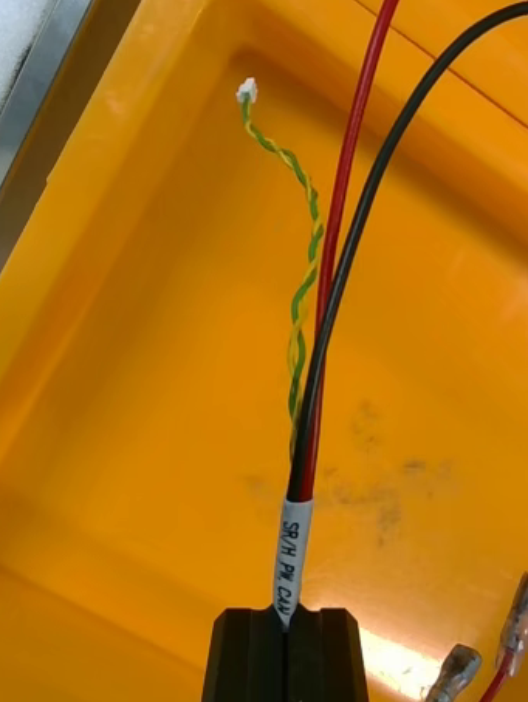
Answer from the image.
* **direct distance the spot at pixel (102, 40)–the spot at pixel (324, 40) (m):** 0.104
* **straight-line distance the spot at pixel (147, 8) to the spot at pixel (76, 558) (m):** 0.244
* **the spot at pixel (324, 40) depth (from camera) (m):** 0.172
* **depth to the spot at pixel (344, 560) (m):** 0.297
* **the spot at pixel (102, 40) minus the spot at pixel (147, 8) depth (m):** 0.062
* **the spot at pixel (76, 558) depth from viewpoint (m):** 0.301
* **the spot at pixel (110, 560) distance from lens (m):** 0.301
